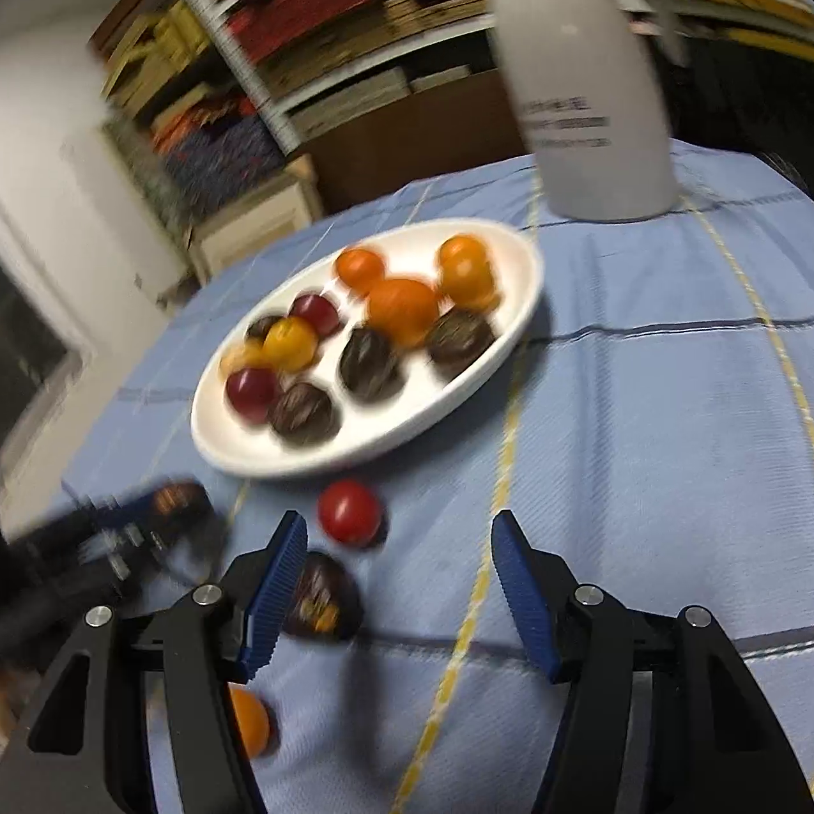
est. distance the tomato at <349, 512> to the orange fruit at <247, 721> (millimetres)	101
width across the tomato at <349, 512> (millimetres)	29
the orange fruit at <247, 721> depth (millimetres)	111
